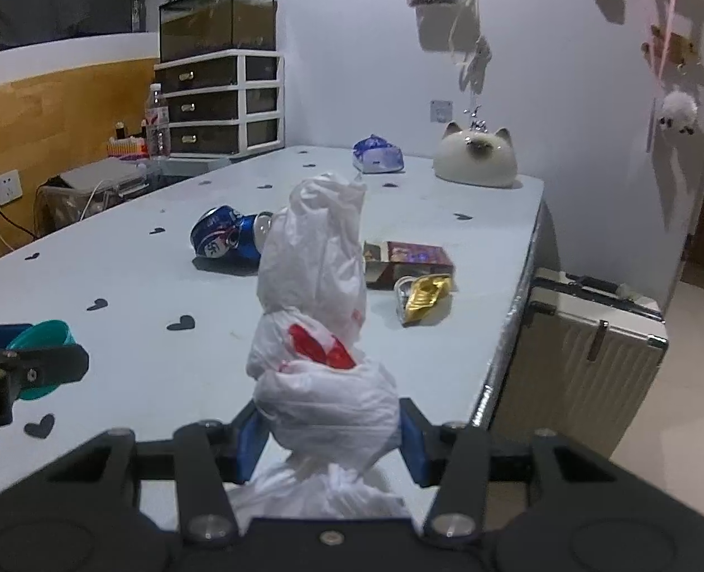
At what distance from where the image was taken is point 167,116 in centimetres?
103.4

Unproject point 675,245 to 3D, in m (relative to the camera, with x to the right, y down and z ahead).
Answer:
(0.781, -0.108, 0.773)

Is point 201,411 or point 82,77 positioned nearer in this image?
point 201,411

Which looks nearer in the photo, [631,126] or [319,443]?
[319,443]

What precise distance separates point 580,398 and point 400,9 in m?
1.02

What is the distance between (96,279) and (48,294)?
0.212ft

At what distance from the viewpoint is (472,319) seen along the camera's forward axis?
0.36 m

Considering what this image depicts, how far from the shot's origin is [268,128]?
1107mm

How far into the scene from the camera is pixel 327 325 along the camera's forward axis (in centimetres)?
13.8

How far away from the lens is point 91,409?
245mm

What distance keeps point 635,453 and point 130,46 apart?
2.17 metres

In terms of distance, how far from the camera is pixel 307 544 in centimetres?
5.1

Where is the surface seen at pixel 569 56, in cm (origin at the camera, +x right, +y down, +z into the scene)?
(49.2, -51.9, 73.6)

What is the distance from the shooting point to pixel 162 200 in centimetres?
70.8

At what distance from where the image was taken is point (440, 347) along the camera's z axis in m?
0.33

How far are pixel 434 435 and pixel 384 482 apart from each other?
114 mm

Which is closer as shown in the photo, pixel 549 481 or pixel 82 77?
pixel 549 481

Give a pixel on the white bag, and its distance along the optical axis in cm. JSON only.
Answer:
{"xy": [320, 308], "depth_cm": 13.7}
